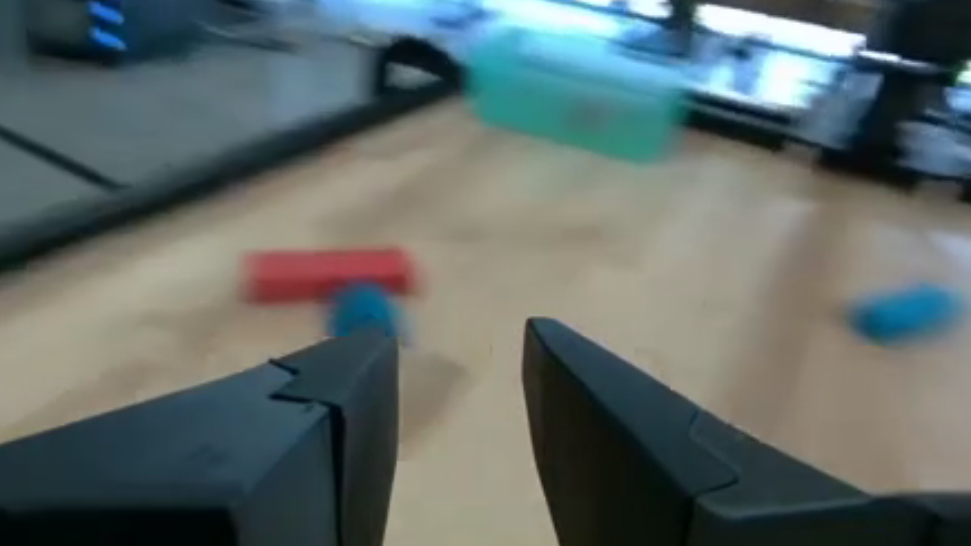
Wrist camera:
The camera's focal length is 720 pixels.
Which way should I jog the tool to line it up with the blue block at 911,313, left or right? right
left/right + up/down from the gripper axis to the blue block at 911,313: 282 millimeters right; 127 millimeters down
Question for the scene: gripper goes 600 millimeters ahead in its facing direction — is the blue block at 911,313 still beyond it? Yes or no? no
